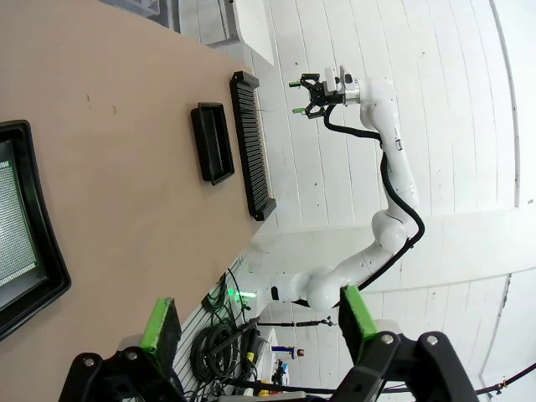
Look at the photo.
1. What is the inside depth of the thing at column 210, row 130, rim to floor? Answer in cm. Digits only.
2.6
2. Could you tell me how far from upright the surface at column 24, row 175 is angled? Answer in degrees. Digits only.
10
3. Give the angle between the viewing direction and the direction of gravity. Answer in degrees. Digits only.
74
